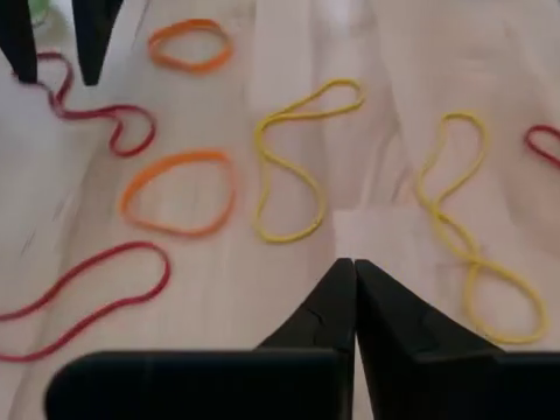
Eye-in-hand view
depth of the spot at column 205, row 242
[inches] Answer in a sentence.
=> The range from the camera to the spot at column 205, row 242 is 7.8 inches.
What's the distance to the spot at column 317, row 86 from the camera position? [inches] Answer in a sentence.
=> The depth at the spot at column 317, row 86 is 9.8 inches.
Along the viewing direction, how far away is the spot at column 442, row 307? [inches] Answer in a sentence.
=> The spot at column 442, row 307 has a depth from the camera of 6.4 inches.
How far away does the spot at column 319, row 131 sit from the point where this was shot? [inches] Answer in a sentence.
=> Seen from the camera, the spot at column 319, row 131 lies at a depth of 9.0 inches.
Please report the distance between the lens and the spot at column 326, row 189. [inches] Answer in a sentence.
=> The z-distance from the camera to the spot at column 326, row 189 is 8.1 inches.
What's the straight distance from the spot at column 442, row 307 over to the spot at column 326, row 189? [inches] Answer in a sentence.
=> The estimated distance from the spot at column 326, row 189 to the spot at column 442, row 307 is 3.3 inches.
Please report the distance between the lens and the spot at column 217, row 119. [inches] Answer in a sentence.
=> The depth of the spot at column 217, row 119 is 9.6 inches.
